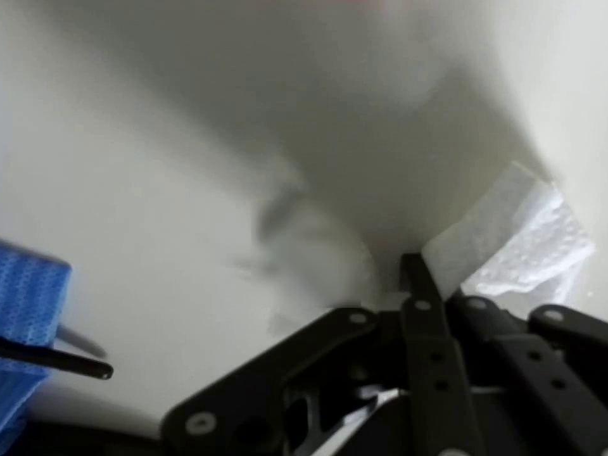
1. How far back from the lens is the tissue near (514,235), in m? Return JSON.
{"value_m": 0.143}
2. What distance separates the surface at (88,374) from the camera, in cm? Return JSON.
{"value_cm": 18.7}
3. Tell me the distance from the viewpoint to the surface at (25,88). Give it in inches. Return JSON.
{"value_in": 5.7}
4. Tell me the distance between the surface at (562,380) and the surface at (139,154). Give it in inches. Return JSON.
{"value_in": 5.2}
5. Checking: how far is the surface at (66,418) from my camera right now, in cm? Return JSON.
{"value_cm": 20.6}
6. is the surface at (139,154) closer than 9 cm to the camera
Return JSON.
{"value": false}
